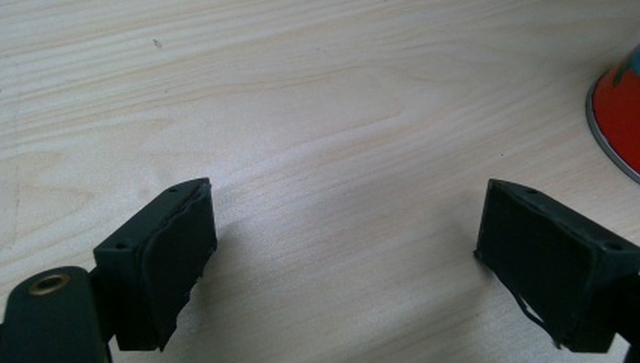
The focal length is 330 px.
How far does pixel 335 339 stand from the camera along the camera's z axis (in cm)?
9.1

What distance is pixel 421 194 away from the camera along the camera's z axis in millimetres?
112

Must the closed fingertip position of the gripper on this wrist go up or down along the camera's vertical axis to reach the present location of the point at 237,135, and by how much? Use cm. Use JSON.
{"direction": "up", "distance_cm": 2.5}

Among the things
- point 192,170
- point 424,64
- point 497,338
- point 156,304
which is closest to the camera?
point 156,304

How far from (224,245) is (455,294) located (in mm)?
72

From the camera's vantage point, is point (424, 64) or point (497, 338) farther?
point (424, 64)

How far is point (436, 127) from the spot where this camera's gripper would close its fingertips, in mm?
46

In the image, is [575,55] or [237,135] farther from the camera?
[575,55]

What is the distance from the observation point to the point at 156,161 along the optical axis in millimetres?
118

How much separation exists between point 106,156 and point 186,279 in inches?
2.85

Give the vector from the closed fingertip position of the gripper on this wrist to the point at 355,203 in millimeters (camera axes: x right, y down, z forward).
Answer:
(2, 0, -3)

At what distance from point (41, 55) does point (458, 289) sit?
0.19 meters

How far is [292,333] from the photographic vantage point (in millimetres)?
92

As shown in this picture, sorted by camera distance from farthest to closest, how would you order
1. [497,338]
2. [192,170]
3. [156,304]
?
[192,170], [497,338], [156,304]

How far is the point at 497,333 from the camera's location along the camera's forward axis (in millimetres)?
92

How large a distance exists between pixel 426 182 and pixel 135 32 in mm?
144

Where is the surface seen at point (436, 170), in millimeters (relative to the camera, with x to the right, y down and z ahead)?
(41, -4, 116)

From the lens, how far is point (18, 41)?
0.15 m

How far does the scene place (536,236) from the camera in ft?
0.23

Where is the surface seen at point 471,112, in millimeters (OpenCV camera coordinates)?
(59, -27, 128)

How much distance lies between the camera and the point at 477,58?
14.2cm

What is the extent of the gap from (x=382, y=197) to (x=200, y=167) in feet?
0.21

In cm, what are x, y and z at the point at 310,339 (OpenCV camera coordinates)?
(-0.3, 4.4, 9.1)

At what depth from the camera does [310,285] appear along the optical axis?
0.321 ft

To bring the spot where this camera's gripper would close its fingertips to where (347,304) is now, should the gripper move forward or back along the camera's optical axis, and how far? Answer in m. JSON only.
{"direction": "back", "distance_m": 0.018}

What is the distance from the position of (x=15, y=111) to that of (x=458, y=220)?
17.1cm
